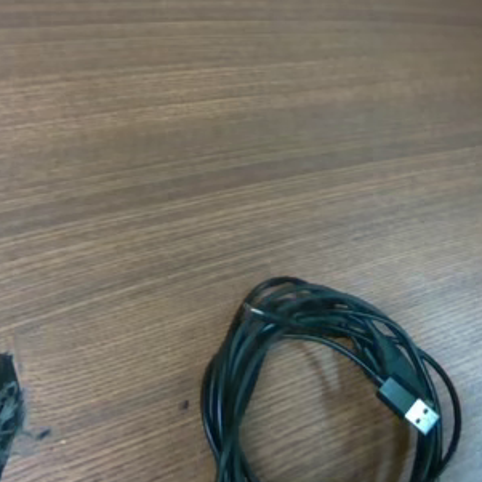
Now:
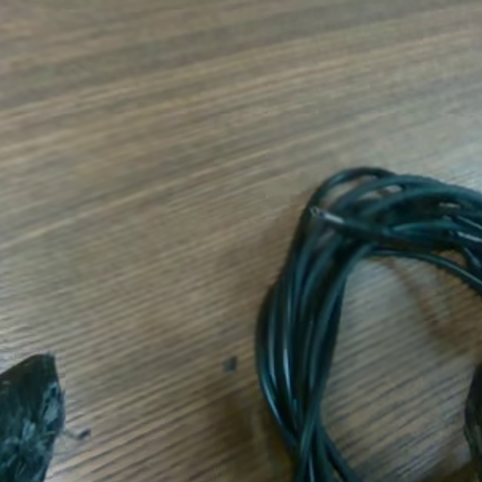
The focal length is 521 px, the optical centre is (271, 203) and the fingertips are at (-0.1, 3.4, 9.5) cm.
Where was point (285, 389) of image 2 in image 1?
[218, 422]
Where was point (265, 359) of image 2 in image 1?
[206, 403]
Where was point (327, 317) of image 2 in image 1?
[249, 376]
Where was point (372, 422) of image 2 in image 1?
[278, 453]
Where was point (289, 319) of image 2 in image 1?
[223, 377]
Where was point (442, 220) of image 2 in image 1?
[337, 316]
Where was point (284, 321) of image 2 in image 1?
[220, 378]
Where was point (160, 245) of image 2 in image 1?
[144, 322]
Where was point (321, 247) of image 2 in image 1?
[249, 330]
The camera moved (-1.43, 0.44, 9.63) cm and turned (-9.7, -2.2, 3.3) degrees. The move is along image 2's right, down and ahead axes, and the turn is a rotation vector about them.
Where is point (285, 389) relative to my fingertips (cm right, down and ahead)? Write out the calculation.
Same point in image 1: (218, 422)
Lens distortion: small
Without the rotation = (218, 422) rotated by (9.7, 2.2, -3.3) degrees = (250, 326)
Parallax in y = 326 - 389 = -63 px
Pixels from centre = 326 - 203 = 123 px
Depth = (focal length * move down - pixels from centre * move ahead) / parallax = (521 * 0.44 - 123 * 9.63) / (-63) = (229.24 - 1184.49) / (-63) = -955.25 / (-63) = 15.2 cm
Right of the camera = (x - centre x) * depth / focal length = (285 - 271) * 15.2 / 521 = 0.4 cm
Down from the camera = (y - centre y) * depth / focal length = (389 - 203) * 15.2 / 521 = 5.4 cm
From the fingertips = (right, down, depth) - fingertips = (0.4, 5.4, 15.2) - (-0.1, 3.4, 9.5) = (0.5, 2.0, 5.7) cm
Between the fingers? no
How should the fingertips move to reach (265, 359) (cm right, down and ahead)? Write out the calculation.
Same point in image 1: (206, 403)
Lens distortion: small
Without the rotation = (206, 403) rotated by (9.7, 2.2, -3.3) degrees = (237, 309)
Parallax in y = 309 - 359 = -50 px
Pixels from centre = 309 - 203 = 106 px
Depth = (focal length * move down - pixels from centre * move ahead) / parallax = (521 * 0.44 - 106 * 9.63) / (-50) = (229.24 - 1020.78) / (-50) = -791.54 / (-50) = 15.8 cm
Right of the camera = (x - centre x) * depth / focal length = (265 - 271) * 15.8 / 521 = -0.2 cm
Down from the camera = (y - centre y) * depth / focal length = (359 - 203) * 15.8 / 521 = 4.7 cm
From the fingertips = (right, down, depth) - fingertips = (-0.2, 4.7, 15.8) - (-0.1, 3.4, 9.5) = (-0.1, 1.3, 6.3) cm
Between the fingers? no
